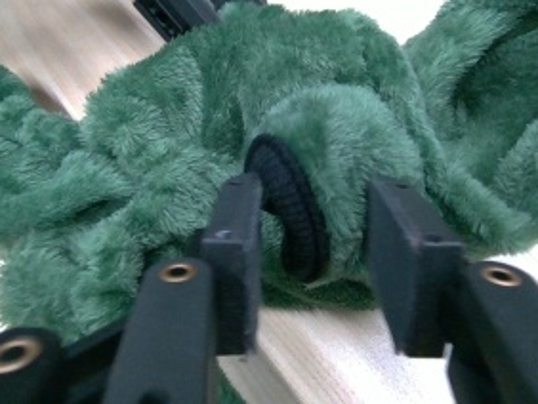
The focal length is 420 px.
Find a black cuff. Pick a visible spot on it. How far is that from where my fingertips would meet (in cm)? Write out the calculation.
Where the fingertips would meet: pixel (304, 207), depth ≈ 11.2 cm
Black cuff: pixel (292, 208), depth ≈ 9.7 cm
Ahead = object depth - fingertip depth = 9.7 - 11.2 = -1.5 cm
Right of the fingertips ≈ -0.4 cm
Down from the fingertips ≈ -0.1 cm
Total distance = sqrt(ahead^2 + right^2 + down^2) = sqrt((-1.5)^2 + (-0.4)^2 + (-0.1)^2) = 1.6 cm
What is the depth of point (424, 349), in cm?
7.5
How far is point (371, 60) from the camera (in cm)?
11.5
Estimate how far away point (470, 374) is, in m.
0.07
